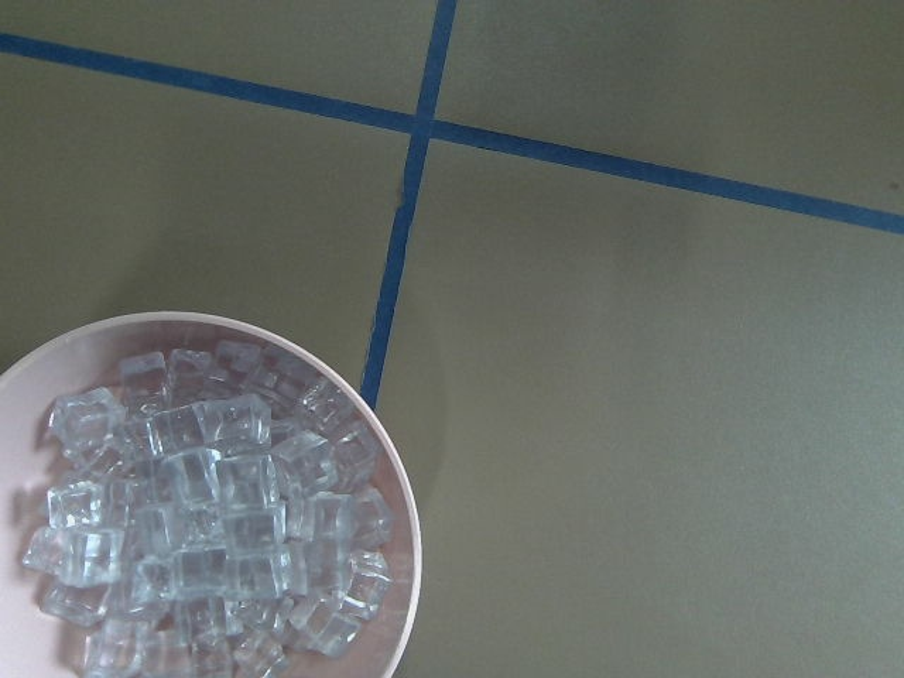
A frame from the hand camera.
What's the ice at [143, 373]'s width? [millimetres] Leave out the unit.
20

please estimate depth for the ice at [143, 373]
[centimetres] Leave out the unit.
30.8

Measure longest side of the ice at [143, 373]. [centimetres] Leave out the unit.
2.9

